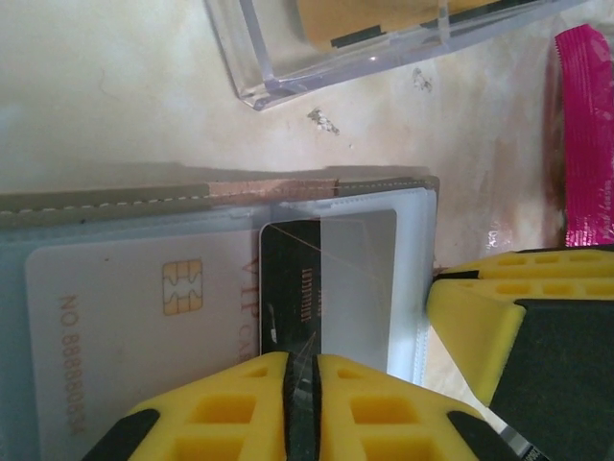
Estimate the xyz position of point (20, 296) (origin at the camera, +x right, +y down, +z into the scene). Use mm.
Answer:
(-49, 11, 66)

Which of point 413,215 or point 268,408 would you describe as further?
point 413,215

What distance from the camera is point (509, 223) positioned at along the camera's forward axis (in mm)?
217

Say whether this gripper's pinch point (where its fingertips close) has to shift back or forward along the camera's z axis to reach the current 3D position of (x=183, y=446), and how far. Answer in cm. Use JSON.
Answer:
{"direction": "back", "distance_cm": 3.5}

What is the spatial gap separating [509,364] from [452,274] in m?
0.045

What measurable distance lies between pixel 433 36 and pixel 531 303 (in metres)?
0.077

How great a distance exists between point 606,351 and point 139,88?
0.130 meters

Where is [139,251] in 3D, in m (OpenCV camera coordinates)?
(-0.033, 0.004, 0.077)

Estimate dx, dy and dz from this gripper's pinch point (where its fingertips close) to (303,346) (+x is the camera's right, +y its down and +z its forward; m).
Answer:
(0.000, -0.002, 0.016)

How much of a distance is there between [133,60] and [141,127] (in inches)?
0.53

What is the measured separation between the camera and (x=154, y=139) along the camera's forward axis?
3.24 inches

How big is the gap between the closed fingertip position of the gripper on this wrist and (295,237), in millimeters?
35

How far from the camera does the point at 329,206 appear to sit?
114 millimetres

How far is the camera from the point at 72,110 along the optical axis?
0.234 ft

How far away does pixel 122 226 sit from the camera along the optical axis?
0.077 metres

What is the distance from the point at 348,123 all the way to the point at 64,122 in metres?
0.079

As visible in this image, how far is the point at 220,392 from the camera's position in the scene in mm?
71

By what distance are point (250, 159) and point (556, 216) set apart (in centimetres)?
26.3

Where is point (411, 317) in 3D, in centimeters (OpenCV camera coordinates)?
(4.4, 3.3, 15.1)

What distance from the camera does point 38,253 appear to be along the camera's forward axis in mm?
66

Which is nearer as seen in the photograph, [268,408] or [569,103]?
[268,408]

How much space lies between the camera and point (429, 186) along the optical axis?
0.494 ft

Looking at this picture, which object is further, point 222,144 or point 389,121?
point 389,121

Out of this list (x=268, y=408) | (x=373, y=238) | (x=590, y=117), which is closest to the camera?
(x=268, y=408)

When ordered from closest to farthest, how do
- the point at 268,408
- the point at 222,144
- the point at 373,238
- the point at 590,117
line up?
the point at 268,408 → the point at 222,144 → the point at 373,238 → the point at 590,117

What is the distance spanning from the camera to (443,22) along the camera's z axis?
8.0 cm

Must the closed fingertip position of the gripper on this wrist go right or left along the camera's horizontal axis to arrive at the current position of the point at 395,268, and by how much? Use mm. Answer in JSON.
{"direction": "right", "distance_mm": 34}
